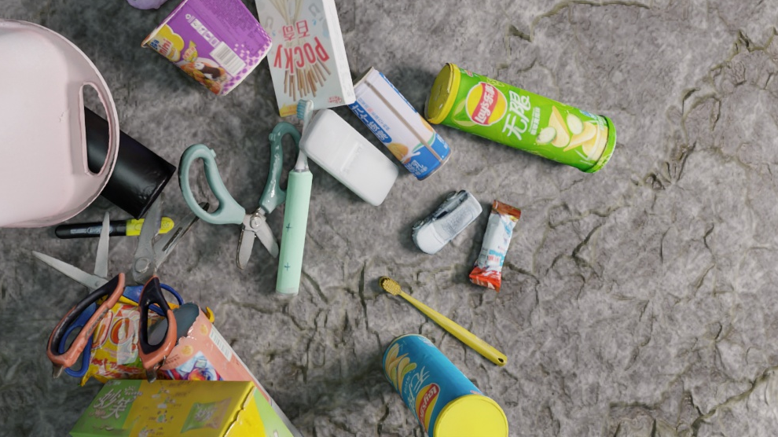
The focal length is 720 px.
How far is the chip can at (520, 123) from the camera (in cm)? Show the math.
Opposite edges: (430, 88), (613, 151)
Physical span across the line of sight ≈ 22.5 cm
Span in pixels = √((613 - 430)² + (151 - 88)²) = 194 px
Distance from the camera = focal length × physical span / span in pixels = 720 × 22.5 / 194 = 83.5 cm
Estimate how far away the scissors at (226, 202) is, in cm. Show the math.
Opposite edges: (277, 124), (277, 256)
Physical span across the line of sight ≈ 14.1 cm
Span in pixels = 256 - 124 = 132 px
Distance from the camera = focal length × physical span / span in pixels = 720 × 14.1 / 132 = 76.9 cm
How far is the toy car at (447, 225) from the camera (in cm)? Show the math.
Opposite edges: (416, 246), (475, 197)
Physical span across the line of sight ≈ 9.0 cm
Span in pixels = √((475 - 416)² + (246 - 197)²) = 77 px
Distance from the camera = focal length × physical span / span in pixels = 720 × 9.0 / 77 = 84.2 cm
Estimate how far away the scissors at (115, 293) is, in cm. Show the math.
Opposite edges: (160, 200), (46, 353)
Physical span across the line of sight ≈ 19.2 cm
Span in pixels = √((160 - 46)² + (353 - 200)²) = 191 px
Distance from the camera = focal length × physical span / span in pixels = 720 × 19.2 / 191 = 72.4 cm
